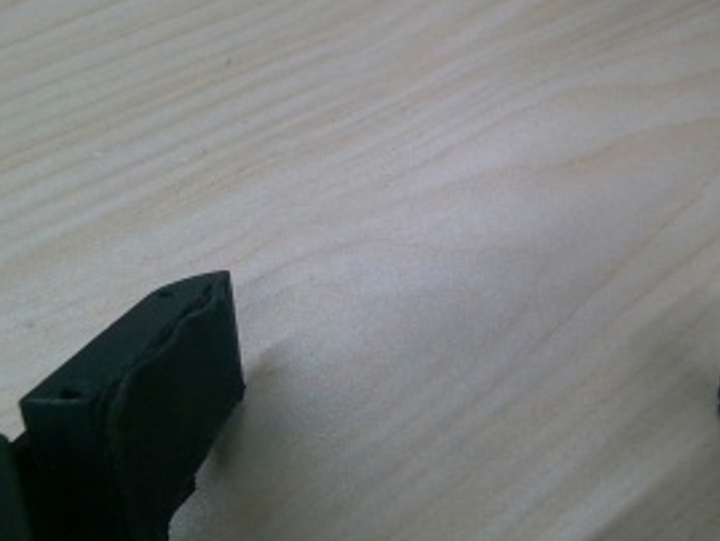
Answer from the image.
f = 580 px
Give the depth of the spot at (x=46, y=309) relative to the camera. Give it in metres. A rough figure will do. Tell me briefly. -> The spot at (x=46, y=309) sits about 0.12 m away.
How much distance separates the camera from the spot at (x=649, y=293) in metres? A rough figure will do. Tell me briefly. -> 0.10 m or so.
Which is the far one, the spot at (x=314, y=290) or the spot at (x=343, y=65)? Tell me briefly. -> The spot at (x=343, y=65), it's more distant.
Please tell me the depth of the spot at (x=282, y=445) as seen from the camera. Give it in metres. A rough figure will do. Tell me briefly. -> About 0.10 m.
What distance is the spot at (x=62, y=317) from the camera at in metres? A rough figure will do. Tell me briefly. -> That's 0.12 m.
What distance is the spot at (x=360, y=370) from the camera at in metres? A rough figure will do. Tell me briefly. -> I'd estimate 0.10 m.
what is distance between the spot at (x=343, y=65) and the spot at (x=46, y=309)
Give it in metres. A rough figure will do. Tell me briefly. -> They're about 0.08 m apart.
